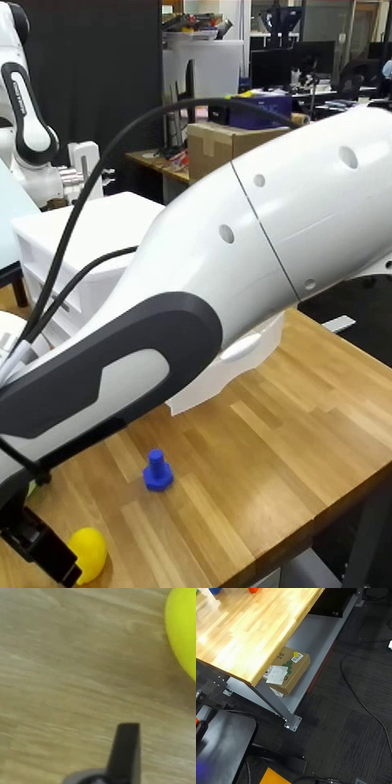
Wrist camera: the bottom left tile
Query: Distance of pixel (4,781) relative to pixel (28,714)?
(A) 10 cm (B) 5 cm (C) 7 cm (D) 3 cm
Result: D
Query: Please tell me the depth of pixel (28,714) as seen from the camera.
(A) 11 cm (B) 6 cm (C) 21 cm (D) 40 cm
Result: C
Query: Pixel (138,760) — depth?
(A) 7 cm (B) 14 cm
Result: B
